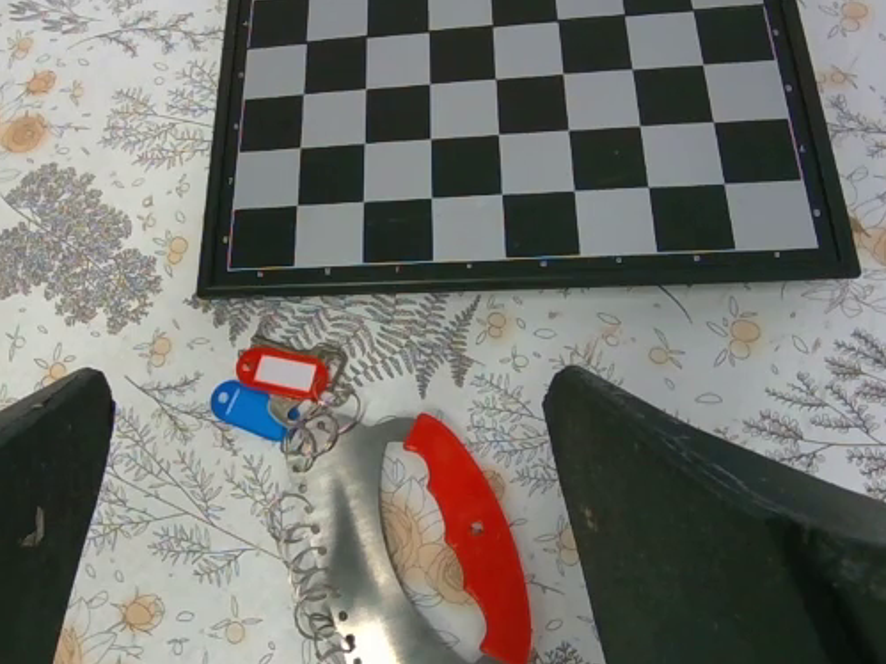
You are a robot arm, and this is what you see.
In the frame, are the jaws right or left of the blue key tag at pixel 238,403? Right
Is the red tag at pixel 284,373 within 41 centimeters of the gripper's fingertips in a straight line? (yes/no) Yes
